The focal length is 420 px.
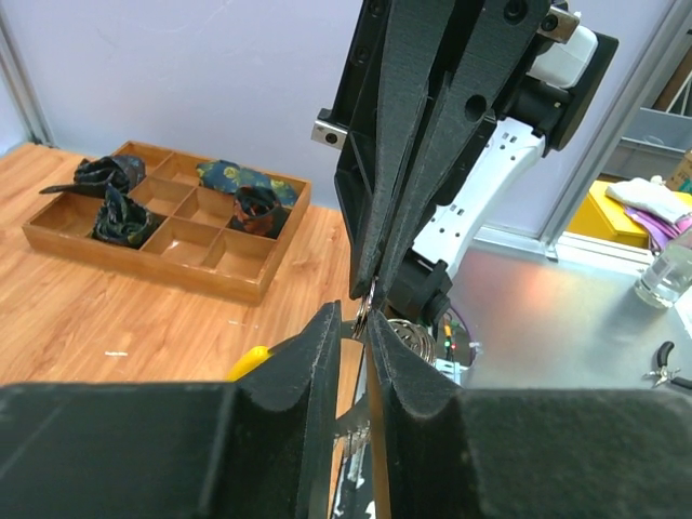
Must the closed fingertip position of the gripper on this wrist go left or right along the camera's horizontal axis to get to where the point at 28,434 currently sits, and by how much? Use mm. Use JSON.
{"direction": "left", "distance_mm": 24}

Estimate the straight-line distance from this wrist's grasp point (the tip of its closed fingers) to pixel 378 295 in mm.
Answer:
14

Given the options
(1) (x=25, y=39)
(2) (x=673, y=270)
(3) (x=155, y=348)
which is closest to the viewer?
(3) (x=155, y=348)

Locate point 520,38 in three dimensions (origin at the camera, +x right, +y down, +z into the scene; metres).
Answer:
(0.057, -0.077, 0.143)

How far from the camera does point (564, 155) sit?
69.3 cm

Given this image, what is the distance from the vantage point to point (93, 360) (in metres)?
0.502

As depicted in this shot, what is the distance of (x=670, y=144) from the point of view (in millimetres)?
1994

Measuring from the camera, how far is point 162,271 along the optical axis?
1.917ft

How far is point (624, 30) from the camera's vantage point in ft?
1.870

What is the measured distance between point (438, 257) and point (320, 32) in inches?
15.99

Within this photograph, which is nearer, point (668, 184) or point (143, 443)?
point (143, 443)

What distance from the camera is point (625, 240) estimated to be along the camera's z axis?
1.076m

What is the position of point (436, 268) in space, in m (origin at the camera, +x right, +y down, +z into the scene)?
(0.093, 0.006, 0.473)

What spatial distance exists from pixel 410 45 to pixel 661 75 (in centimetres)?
64.0

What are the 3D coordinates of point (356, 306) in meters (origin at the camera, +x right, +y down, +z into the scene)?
(0.005, 0.063, 0.622)

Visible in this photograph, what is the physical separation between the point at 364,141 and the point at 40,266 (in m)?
0.607

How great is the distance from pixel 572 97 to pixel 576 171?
27.8 centimetres

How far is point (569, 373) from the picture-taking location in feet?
1.926

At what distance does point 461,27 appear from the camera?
145 mm

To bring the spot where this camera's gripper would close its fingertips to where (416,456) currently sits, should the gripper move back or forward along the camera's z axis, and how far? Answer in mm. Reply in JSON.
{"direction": "back", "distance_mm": 106}

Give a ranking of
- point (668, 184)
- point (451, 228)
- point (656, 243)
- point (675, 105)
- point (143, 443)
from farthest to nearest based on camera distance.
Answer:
point (675, 105) → point (668, 184) → point (656, 243) → point (451, 228) → point (143, 443)

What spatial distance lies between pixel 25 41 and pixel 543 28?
909 mm

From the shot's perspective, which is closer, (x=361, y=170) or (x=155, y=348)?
(x=361, y=170)

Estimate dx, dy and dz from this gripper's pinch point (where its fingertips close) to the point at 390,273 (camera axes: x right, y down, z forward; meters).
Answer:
(0.015, -0.015, 0.006)

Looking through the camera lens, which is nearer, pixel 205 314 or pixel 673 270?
pixel 205 314

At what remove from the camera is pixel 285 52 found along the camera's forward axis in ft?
2.186

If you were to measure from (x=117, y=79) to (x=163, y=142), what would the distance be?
0.128 m
